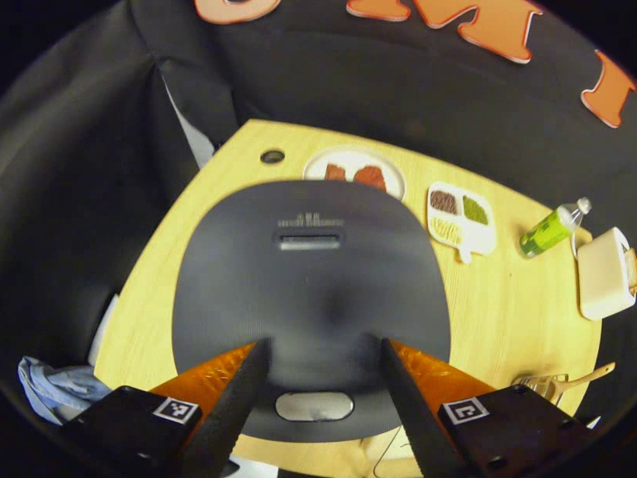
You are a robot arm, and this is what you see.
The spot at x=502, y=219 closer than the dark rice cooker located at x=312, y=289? no
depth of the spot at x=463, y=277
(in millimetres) The spot at x=463, y=277 sits about 377 mm away.
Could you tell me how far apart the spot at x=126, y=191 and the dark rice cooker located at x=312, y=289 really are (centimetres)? Around 87.8 cm.
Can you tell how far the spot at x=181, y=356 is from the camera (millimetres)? Its depth is about 142 mm.
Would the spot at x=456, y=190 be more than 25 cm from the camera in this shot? yes
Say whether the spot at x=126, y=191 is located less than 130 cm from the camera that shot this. yes
